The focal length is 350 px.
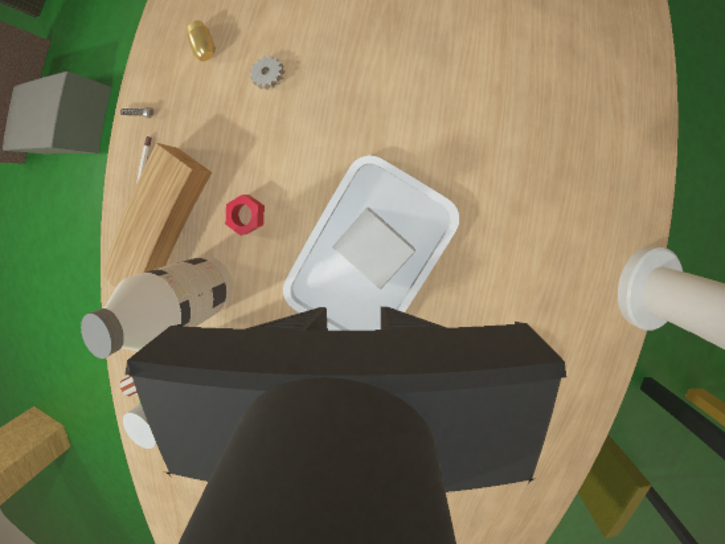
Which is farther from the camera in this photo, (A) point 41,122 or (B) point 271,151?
(A) point 41,122

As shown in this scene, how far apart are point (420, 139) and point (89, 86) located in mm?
1485

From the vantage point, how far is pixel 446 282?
12.30 inches

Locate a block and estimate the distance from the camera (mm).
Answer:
(373,248), 277 mm

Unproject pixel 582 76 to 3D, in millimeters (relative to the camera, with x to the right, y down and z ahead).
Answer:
(218, -194, 264)

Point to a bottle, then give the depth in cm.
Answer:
(158,305), 21.5 cm

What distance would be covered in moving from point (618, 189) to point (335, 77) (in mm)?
298

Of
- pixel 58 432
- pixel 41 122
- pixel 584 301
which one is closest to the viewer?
pixel 584 301

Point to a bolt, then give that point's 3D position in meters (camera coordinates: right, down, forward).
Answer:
(138, 111), at (-0.242, -0.168, 0.297)

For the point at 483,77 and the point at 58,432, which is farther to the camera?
the point at 58,432

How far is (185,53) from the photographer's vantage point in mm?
292

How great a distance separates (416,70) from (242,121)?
6.63 inches

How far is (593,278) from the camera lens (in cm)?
29.9

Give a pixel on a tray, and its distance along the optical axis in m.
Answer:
(340, 279), 0.317 m

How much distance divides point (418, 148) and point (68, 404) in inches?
89.66

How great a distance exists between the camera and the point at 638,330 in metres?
0.30

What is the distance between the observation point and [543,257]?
0.30 meters

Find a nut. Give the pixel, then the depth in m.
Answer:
(234, 215), 0.308 m

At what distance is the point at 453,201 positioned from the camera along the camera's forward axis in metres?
0.30

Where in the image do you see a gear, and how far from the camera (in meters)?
[270,76], 0.281 meters

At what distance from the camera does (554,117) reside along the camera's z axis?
275 mm

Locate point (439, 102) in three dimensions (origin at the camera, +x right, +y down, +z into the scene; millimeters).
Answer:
(68, -151, 284)

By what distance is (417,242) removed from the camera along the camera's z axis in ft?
1.00
